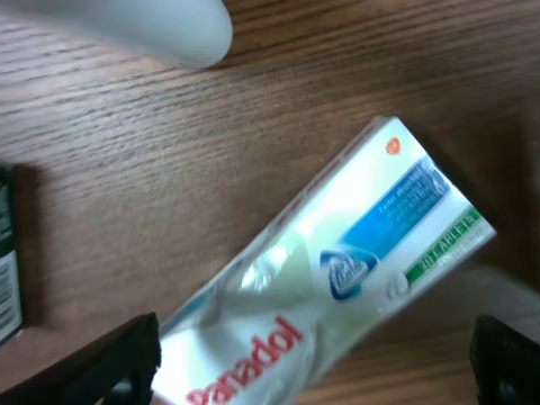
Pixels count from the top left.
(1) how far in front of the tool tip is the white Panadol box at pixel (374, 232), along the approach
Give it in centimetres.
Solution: ~2.4 cm.
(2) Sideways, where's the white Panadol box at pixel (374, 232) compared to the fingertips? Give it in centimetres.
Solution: Right by 1.7 cm.
